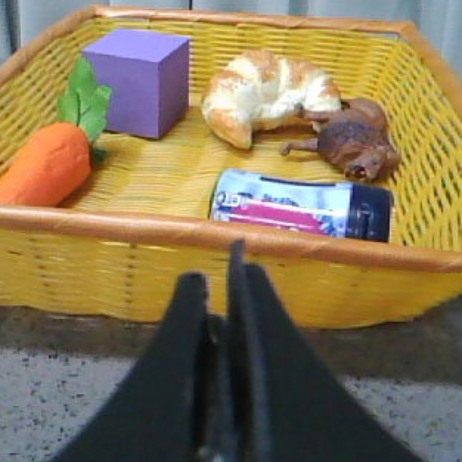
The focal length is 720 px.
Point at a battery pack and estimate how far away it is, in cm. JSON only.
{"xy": [301, 204], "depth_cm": 31.8}
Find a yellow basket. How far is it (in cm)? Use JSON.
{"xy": [170, 264], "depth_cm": 27.3}
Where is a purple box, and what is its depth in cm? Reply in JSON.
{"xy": [138, 81], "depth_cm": 49.9}
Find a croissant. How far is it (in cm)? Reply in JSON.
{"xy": [266, 93], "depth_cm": 51.0}
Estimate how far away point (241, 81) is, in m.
0.51
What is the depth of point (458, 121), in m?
0.40
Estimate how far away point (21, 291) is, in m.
0.30
